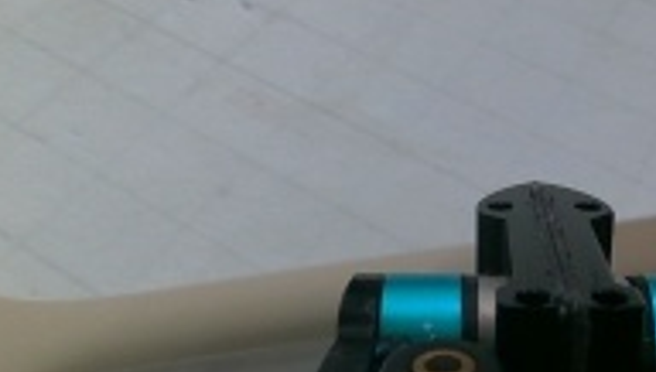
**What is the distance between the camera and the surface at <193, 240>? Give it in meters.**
about 0.149 meters

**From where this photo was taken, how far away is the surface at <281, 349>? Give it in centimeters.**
about 12.5 centimeters

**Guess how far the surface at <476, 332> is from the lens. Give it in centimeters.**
about 7.4 centimeters

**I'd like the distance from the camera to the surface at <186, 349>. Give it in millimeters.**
about 130 millimeters

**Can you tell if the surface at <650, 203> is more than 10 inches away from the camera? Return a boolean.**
false

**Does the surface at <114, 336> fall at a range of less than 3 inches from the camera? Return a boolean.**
false

